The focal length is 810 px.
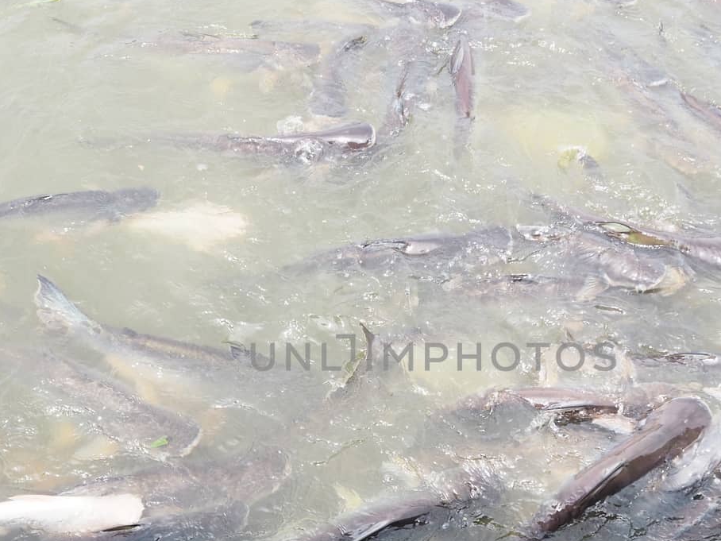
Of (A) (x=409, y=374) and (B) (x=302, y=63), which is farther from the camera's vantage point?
(B) (x=302, y=63)

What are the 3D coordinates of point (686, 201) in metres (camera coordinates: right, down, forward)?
(2.68, -0.57, 6.52)

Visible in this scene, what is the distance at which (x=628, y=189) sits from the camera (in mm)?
6692

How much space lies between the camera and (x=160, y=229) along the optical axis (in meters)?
6.48

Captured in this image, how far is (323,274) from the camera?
607cm

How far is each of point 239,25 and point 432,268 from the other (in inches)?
166

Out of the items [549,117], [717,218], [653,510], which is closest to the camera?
[653,510]

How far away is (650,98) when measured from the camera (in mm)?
7534

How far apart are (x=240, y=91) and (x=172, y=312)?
2.79m

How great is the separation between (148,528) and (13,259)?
2794 mm

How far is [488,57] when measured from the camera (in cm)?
823

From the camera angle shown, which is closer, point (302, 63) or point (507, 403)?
point (507, 403)

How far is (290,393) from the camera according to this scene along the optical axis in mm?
5317

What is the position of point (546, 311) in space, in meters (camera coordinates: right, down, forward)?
(1.34, 0.29, 5.72)

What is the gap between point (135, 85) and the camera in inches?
314

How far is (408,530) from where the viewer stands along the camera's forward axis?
429cm

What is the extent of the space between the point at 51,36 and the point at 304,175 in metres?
3.51

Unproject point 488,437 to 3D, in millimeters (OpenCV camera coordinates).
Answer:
(799, 1038, 4912)

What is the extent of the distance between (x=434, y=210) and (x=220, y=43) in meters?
3.22

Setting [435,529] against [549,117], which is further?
[549,117]

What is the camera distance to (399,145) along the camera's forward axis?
7.08 meters

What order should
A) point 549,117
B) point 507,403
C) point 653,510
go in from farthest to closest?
point 549,117, point 507,403, point 653,510

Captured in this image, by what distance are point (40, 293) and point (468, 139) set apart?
12.0 feet
